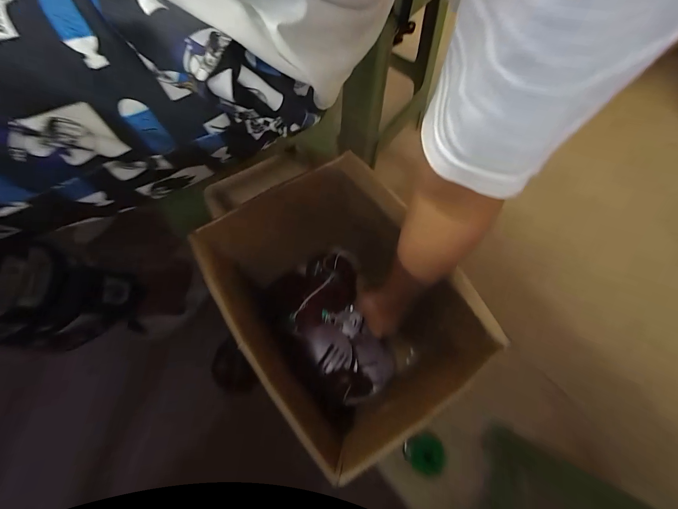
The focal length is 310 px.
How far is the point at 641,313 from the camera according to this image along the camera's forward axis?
1.23 meters

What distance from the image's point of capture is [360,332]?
741 mm

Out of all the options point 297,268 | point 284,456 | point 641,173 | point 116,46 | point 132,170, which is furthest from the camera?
point 641,173

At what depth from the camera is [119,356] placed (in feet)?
2.22

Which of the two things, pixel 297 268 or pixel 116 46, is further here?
pixel 297 268

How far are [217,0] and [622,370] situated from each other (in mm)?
1561

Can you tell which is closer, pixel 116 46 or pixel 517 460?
pixel 116 46

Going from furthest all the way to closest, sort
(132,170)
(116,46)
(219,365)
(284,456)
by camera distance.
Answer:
(219,365)
(284,456)
(132,170)
(116,46)

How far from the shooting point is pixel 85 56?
0.21 meters

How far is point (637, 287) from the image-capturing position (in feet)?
4.19

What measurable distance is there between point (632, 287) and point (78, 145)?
5.834 ft

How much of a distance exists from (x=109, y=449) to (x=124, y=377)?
13.6 centimetres

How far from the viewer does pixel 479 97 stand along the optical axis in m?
0.15

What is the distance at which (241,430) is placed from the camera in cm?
59.6

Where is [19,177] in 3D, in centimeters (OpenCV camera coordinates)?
(-23.2, -5.6, 22.2)

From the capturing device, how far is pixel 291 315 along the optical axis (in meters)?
0.71

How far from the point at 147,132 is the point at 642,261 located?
1.70m

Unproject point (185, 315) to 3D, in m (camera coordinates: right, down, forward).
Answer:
(-0.333, 0.132, 0.666)

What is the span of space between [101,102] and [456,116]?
25.1 centimetres

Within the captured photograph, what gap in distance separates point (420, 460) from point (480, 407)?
28.9cm

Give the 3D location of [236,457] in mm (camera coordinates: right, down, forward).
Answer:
(-189, 376, 568)

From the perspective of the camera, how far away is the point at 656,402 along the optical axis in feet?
3.04

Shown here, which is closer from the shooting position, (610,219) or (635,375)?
(635,375)
